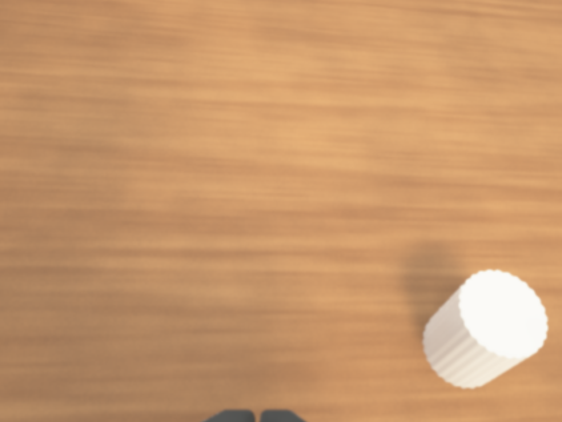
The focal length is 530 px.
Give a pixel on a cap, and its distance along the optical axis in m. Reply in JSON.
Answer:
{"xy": [484, 329], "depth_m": 0.141}

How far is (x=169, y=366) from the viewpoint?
15.8 cm

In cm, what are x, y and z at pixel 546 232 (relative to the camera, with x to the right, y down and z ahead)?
(10.2, 0.8, 19.8)

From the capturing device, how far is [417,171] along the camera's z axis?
0.678 ft

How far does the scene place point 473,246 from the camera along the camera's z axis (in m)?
0.191

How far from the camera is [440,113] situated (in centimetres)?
22.5

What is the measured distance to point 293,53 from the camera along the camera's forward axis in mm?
234

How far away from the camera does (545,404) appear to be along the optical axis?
0.535ft

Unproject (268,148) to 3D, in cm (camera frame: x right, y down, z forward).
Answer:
(-0.5, -2.4, 20.4)

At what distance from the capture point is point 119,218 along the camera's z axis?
7.15 inches

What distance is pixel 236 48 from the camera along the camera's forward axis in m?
0.232
